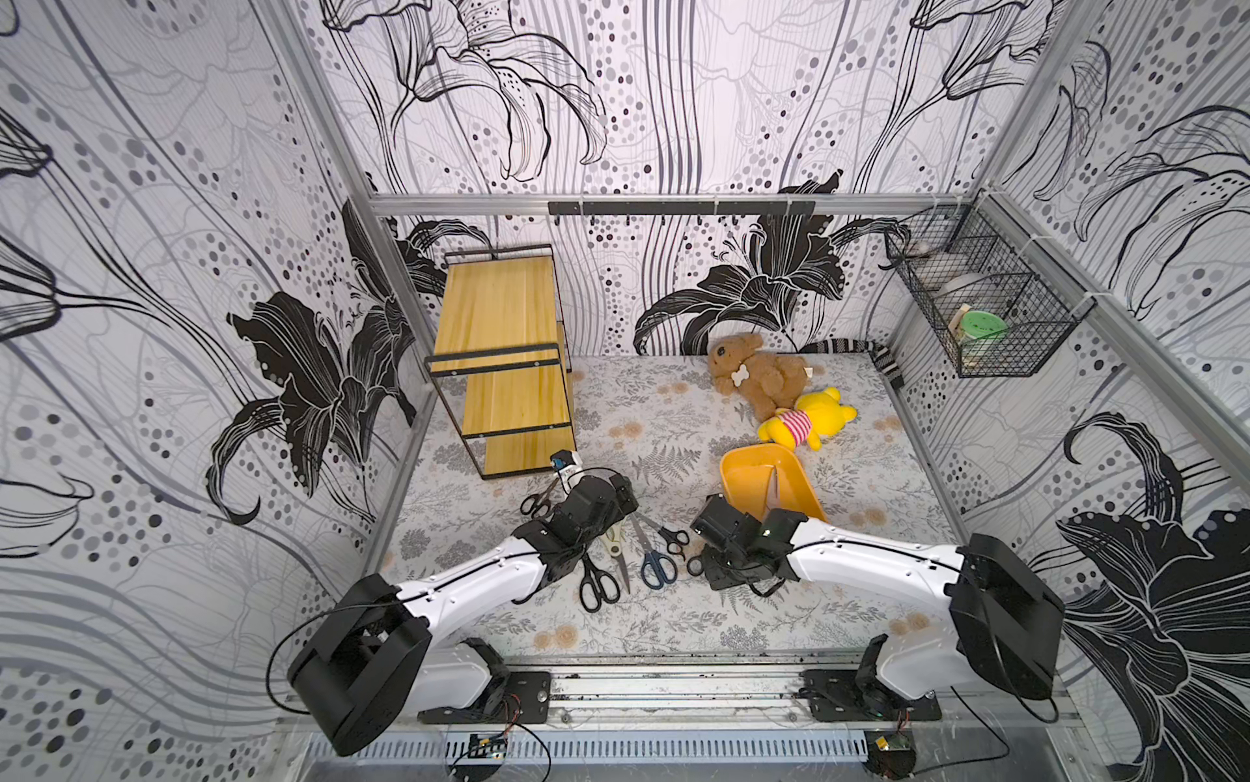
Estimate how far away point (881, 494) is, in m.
0.984
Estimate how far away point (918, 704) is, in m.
0.738
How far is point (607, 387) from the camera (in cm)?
118.2
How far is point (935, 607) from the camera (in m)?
0.463
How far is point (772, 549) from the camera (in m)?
0.589
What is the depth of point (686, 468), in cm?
102.8
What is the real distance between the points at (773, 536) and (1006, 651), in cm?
24.6
